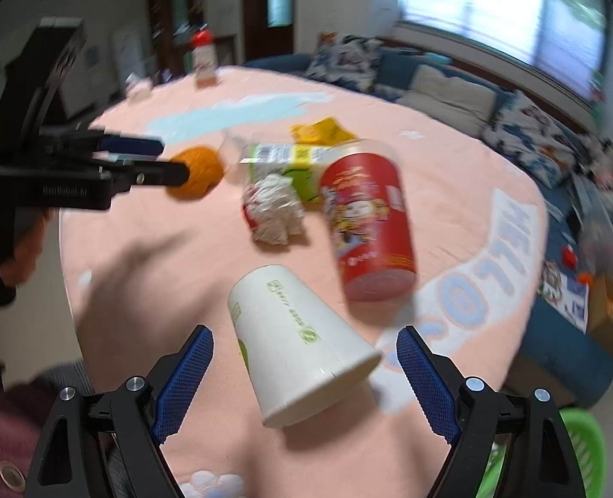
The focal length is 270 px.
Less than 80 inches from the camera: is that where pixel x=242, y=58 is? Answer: No.
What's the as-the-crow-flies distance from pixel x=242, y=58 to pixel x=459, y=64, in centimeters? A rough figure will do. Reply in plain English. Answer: The distance of pixel x=242, y=58 from pixel x=459, y=64 is about 244 centimeters.
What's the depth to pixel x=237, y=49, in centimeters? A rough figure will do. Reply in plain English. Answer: Pixel x=237, y=49 sits 251 centimeters from the camera.
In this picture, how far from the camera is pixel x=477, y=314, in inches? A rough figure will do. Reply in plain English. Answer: Seen from the camera, pixel x=477, y=314 lies at a depth of 8 inches.
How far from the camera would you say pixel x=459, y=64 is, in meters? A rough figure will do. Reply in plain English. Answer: Pixel x=459, y=64 is at a depth of 1.44 meters.
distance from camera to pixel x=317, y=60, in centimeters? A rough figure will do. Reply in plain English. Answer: The z-distance from the camera to pixel x=317, y=60 is 178 centimeters.
